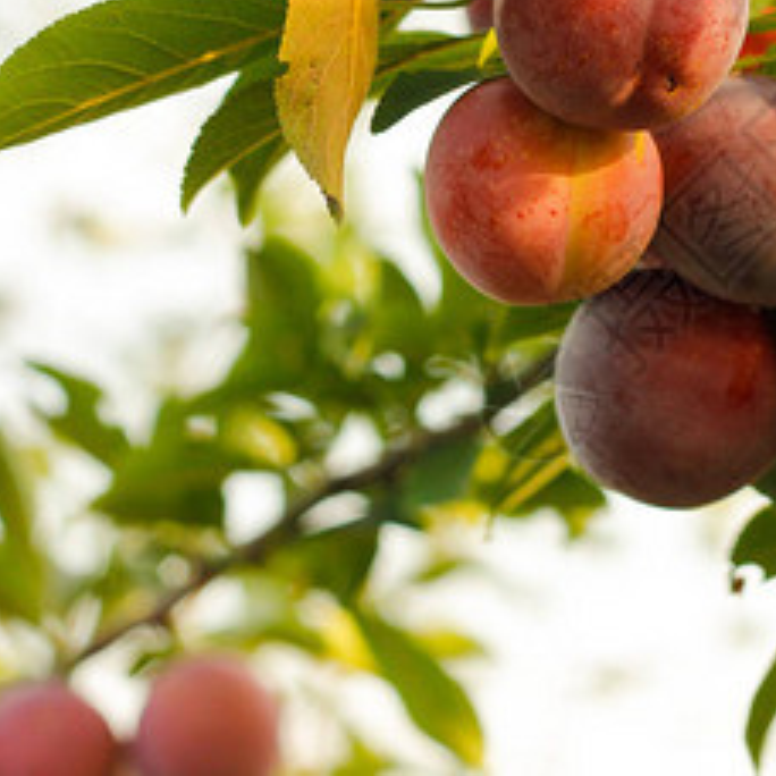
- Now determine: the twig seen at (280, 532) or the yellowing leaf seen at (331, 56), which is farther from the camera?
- The twig
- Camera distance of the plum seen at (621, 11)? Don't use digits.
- Forty-two centimetres
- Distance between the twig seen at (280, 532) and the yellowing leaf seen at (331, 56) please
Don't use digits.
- Thirty-three centimetres
